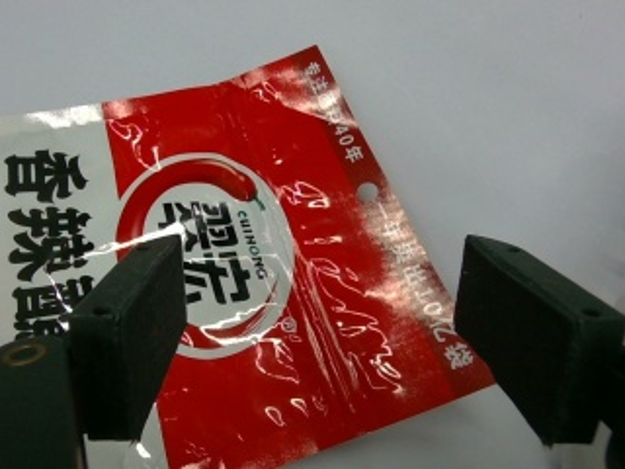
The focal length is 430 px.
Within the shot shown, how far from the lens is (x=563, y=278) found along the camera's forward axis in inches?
3.18

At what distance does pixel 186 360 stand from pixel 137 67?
0.453 ft

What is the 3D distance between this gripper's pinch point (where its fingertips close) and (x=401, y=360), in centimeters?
5.0

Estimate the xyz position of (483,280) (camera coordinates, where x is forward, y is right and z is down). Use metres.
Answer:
(0.091, 0.036, 0.010)

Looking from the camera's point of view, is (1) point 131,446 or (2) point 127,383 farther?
(1) point 131,446

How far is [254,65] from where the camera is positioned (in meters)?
0.205

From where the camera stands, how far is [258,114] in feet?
0.605

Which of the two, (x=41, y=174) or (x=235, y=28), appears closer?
(x=41, y=174)

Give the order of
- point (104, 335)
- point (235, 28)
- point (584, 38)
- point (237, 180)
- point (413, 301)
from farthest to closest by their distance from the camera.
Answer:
point (584, 38) → point (235, 28) → point (237, 180) → point (413, 301) → point (104, 335)

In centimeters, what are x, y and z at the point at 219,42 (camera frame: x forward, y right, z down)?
(20.8, -4.6, -9.6)

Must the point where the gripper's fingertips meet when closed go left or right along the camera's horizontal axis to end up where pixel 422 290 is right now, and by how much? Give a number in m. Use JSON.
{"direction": "right", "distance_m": 0.036}

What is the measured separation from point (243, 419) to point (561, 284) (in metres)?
0.097

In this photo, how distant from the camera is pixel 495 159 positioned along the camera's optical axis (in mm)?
204

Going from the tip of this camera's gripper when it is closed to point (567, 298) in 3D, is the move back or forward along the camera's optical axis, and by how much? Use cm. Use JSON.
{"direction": "back", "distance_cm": 3.9}

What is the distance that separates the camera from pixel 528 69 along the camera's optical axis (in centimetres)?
23.7

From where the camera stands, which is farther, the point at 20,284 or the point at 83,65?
the point at 83,65

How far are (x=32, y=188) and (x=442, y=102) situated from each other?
0.186 meters

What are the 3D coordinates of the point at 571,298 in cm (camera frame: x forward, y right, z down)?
(7.4, 4.3, 1.1)

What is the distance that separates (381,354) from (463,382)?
25 mm

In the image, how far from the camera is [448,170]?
0.642 feet

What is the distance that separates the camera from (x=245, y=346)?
0.140 m

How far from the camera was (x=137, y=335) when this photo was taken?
0.226ft

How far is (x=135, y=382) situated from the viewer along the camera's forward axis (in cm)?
6.7

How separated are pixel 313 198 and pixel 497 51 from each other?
152 mm

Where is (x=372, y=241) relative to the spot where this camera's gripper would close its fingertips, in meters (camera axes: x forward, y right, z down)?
(0.045, 0.020, -0.004)

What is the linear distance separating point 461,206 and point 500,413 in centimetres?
8.3

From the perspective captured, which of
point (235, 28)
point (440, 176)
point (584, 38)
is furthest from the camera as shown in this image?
point (584, 38)
